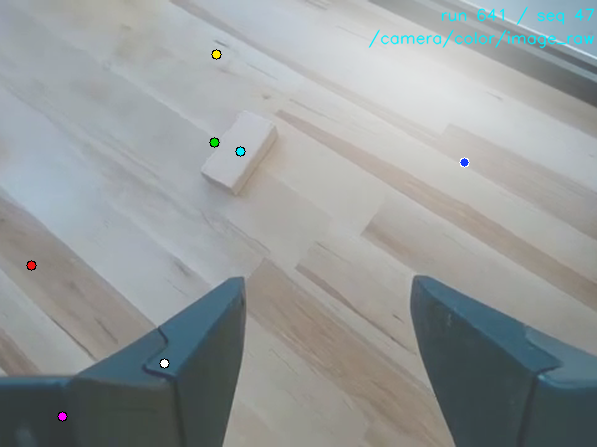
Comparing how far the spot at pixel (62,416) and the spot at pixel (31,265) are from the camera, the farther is the spot at pixel (31,265).
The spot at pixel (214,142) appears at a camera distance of thirty-two centimetres.
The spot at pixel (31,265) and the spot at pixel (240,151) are eighteen centimetres apart.
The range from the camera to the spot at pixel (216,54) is thirty-five centimetres.
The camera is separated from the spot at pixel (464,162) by thirty centimetres.
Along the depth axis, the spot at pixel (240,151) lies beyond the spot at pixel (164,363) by twenty-four centimetres.
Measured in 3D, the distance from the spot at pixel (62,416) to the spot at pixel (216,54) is thirty-six centimetres.
